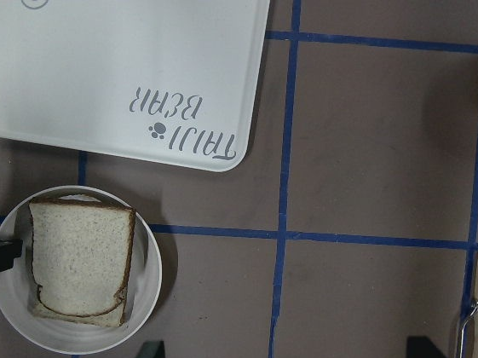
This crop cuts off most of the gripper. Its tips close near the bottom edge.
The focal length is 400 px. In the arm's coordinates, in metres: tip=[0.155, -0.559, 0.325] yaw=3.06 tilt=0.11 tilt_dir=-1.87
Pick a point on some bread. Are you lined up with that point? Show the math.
Bread: pixel (83, 239)
Going straight down, the gripper lands at: (259, 250)
Error right in the picture ≈ -0.195 m
Error up in the picture ≈ 0.023 m
Picture right, in the arm's axes = (cos(yaw), sin(yaw)) = (cos(3.06), sin(3.06)) = (-0.997, 0.082)
Picture up, in the arm's axes = (-sin(yaw), cos(yaw)) = (-0.082, -0.997)
Move = error right · picture right + error up · picture up = -0.195 · (-0.997, 0.082) + 0.023 · (-0.082, -0.997) = (0.193, -0.039) m
New position = tip + move = (0.155, -0.559) + (0.193, -0.039) = (0.348, -0.598) m
Distance to move = √(0.193² + (-0.039)²) = 0.197 m
Lined up (within 0.02 m)? 0.197 ≥ 0.02, so no
